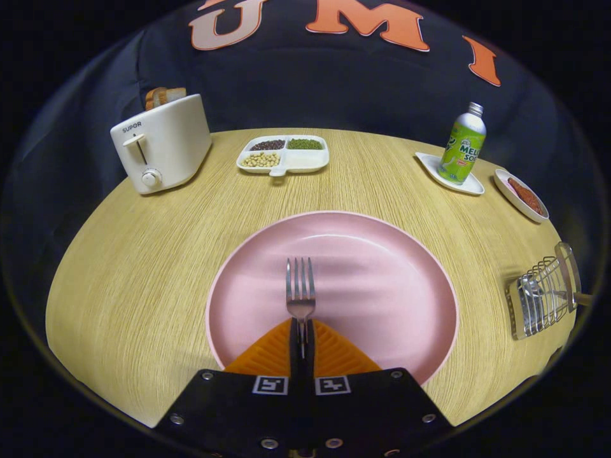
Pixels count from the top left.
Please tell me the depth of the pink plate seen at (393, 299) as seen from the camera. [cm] 16.0
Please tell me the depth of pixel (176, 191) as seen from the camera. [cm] 29.4
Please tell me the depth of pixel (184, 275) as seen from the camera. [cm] 17.9
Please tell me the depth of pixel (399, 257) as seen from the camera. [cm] 18.9
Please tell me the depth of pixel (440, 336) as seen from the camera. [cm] 12.1
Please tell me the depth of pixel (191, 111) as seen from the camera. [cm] 25.5
